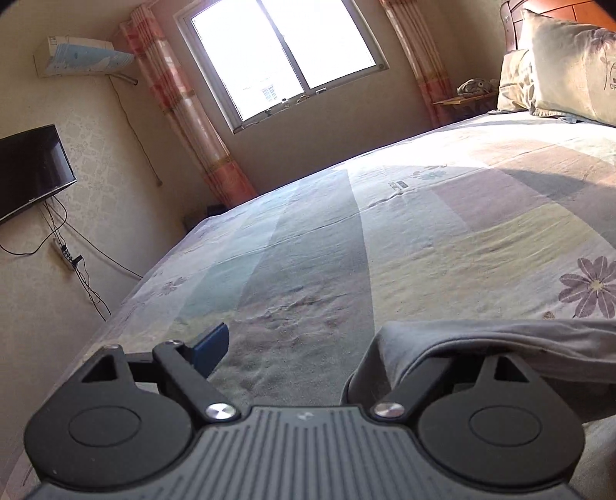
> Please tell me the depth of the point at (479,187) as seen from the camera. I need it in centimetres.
49 cm.
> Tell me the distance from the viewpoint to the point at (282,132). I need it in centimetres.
218 cm.
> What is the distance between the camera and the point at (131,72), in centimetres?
184 cm.
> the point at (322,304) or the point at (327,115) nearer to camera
The point at (322,304).
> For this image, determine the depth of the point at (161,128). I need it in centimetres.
208 cm.
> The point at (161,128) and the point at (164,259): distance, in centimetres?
161 cm.
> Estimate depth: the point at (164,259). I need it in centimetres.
114 cm.
